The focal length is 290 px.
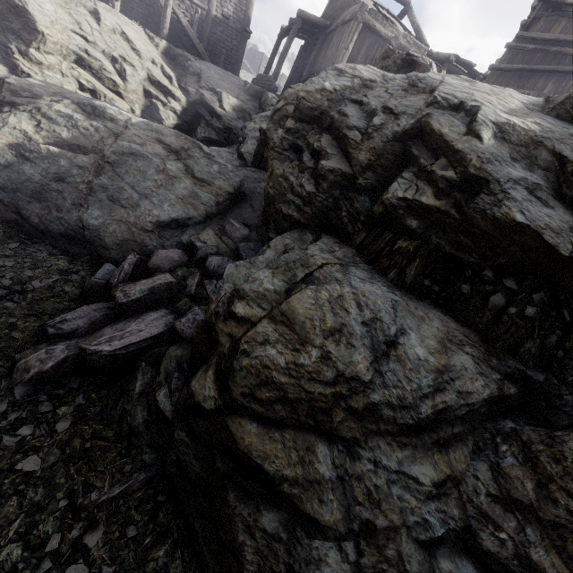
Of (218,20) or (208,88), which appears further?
(218,20)

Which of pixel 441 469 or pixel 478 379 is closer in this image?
pixel 441 469

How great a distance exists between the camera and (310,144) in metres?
5.96

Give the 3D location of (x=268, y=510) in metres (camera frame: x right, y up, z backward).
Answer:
(-0.18, -2.19, -2.80)

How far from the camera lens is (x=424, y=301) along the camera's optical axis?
399 cm

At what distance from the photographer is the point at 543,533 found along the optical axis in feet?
8.59

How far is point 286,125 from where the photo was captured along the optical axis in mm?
6246

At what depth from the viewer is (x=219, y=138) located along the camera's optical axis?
601 inches

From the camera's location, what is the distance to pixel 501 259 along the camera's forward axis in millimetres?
3611

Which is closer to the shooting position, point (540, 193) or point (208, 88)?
point (540, 193)

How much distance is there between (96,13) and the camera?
1198 centimetres

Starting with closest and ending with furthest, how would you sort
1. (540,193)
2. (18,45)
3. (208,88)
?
(540,193)
(18,45)
(208,88)

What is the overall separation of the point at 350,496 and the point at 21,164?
8.67 m

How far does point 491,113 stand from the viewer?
13.2 feet

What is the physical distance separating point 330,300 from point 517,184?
9.00 feet

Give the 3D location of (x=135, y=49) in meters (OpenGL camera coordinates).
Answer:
(-6.82, 10.71, -12.96)

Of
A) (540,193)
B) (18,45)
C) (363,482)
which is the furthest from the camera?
(18,45)

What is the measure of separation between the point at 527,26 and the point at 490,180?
45.5 ft

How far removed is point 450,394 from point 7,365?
226 inches

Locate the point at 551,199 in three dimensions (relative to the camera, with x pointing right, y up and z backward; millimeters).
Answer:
(3256, 1071, -3514)

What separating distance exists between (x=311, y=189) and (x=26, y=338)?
5224mm

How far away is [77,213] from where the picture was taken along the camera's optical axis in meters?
6.36

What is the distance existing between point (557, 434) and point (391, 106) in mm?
4991
